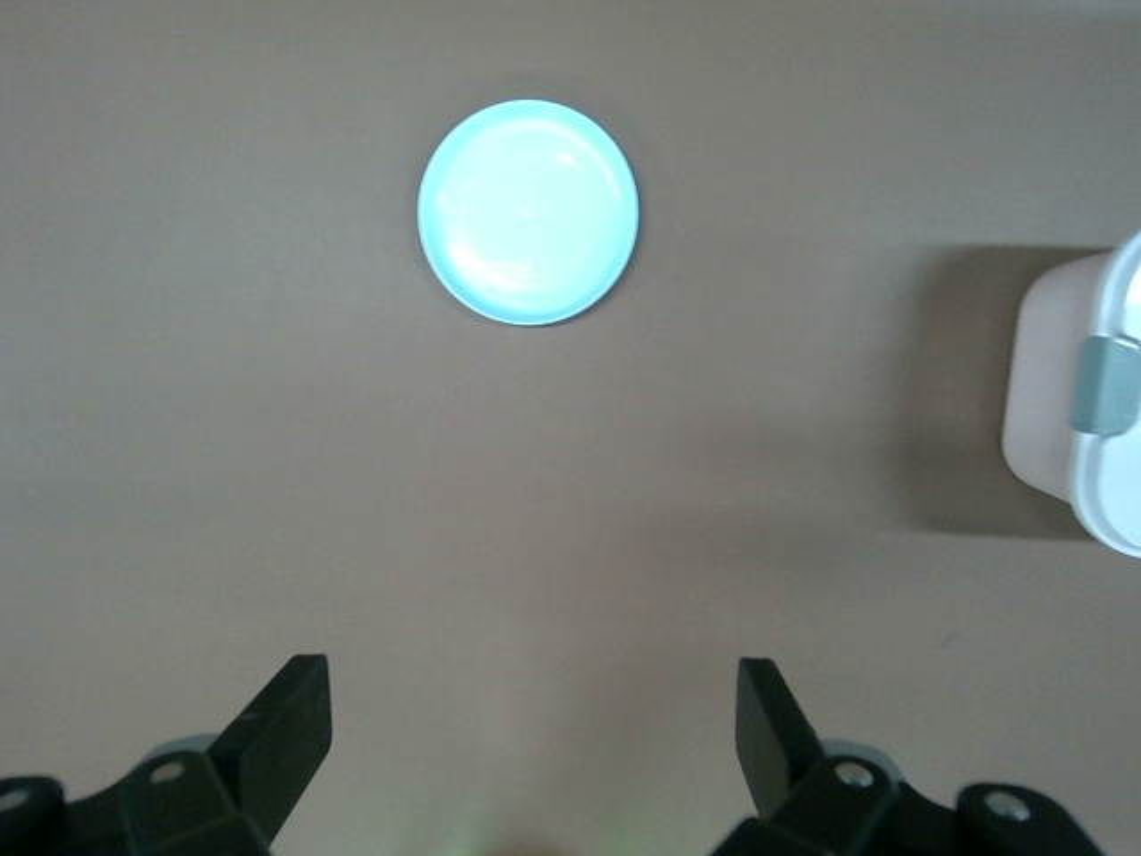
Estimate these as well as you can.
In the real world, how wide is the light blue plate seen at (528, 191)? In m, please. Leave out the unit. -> 0.186
